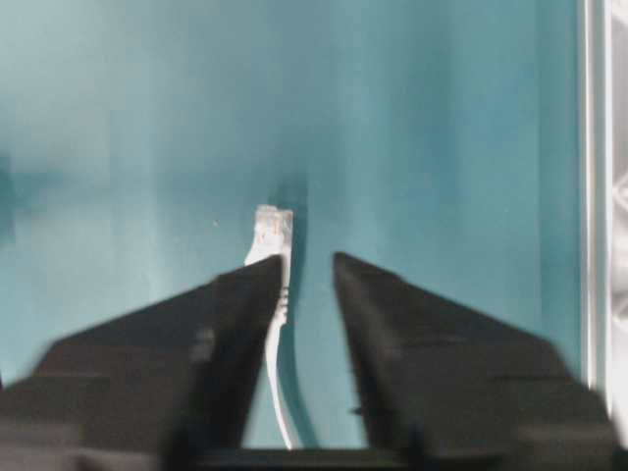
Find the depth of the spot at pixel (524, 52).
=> approximately 19.5 cm
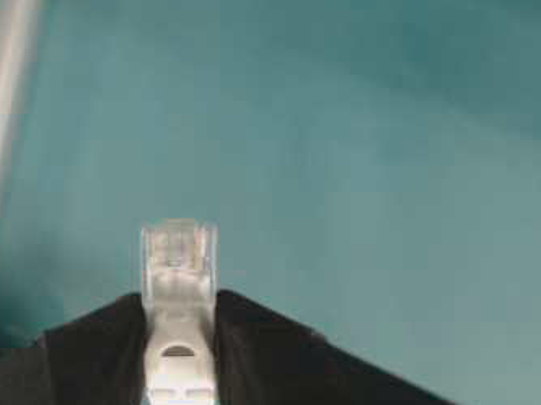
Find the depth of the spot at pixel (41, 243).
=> approximately 22.9 cm
